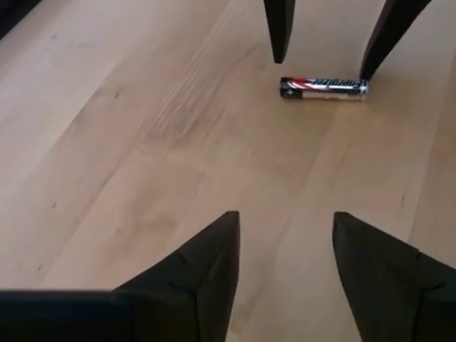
Question: In gripper-forward terms, how far away is the small battery from the tips (cm)?
Answer: 7.0

Question: Give me the in-plane correction for aiming the gripper at the small battery. Report lengths in cm. Positive means right and down.
Answer: [0.8, -3.7]

